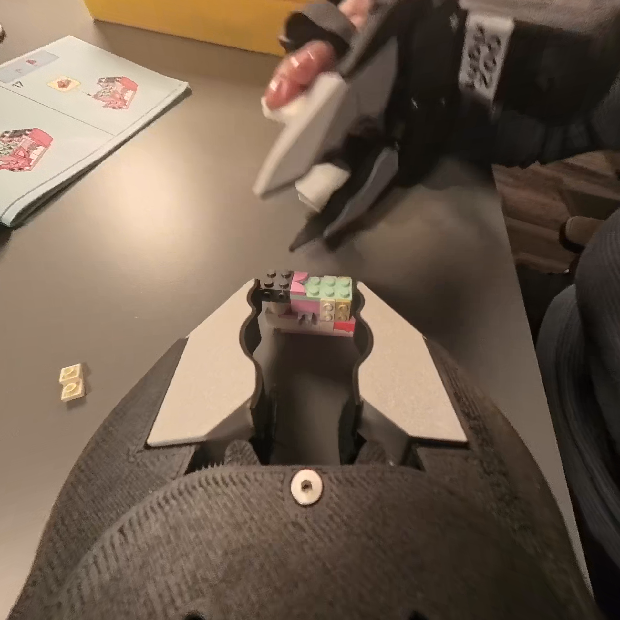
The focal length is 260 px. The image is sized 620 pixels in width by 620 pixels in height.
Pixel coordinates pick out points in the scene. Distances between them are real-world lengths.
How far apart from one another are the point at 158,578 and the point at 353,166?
0.199 metres

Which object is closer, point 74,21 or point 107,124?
point 107,124

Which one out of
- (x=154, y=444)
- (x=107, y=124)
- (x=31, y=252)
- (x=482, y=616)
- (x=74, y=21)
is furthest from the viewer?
(x=74, y=21)

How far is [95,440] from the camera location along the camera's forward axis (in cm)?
6.4

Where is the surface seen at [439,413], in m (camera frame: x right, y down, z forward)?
(0.034, 0.027, 0.068)

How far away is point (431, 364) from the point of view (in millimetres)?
83

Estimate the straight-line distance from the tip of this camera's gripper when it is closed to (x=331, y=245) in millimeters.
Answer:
64

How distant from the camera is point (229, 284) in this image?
0.566ft

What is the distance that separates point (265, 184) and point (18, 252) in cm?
15.6

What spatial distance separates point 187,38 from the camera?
0.285m

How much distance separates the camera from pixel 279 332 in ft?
0.539

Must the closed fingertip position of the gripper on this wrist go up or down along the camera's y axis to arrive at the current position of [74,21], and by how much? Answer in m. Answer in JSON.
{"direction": "up", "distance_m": 0.272}

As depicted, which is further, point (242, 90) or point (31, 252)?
point (242, 90)

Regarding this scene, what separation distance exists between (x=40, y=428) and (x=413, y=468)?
163 millimetres

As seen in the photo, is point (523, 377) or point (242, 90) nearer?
point (523, 377)

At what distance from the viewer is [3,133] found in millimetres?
185

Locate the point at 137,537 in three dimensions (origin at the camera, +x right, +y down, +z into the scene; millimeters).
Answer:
(-29, 38, 44)

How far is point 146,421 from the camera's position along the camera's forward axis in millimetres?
66

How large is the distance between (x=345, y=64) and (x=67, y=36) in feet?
1.026

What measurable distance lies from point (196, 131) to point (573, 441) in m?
0.424

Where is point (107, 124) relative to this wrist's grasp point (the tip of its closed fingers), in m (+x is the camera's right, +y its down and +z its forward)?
(-0.162, -0.134, 0.056)

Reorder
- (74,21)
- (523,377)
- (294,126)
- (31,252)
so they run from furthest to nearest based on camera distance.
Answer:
(74,21) > (523,377) > (31,252) > (294,126)

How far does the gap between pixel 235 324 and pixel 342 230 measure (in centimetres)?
14.4

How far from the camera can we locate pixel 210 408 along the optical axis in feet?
0.227

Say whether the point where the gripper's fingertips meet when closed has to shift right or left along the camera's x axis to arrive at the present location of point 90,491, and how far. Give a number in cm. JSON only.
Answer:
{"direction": "left", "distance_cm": 4.4}

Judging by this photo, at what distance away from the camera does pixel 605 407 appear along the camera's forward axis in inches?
7.59

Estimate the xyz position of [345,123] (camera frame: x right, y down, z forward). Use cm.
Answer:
(1.8, -9.4, 13.2)
